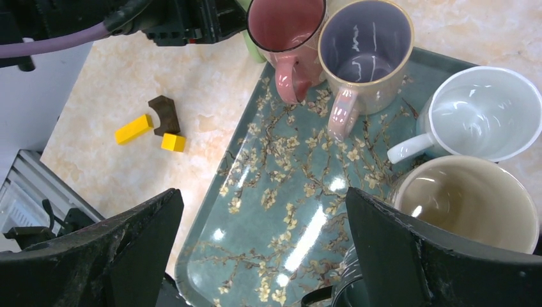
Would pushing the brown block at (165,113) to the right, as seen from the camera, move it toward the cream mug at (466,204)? Yes
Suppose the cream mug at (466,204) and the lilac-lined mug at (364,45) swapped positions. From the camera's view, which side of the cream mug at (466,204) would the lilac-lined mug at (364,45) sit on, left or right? Right
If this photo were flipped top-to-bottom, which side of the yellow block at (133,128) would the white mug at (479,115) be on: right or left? Right
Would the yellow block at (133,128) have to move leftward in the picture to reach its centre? No
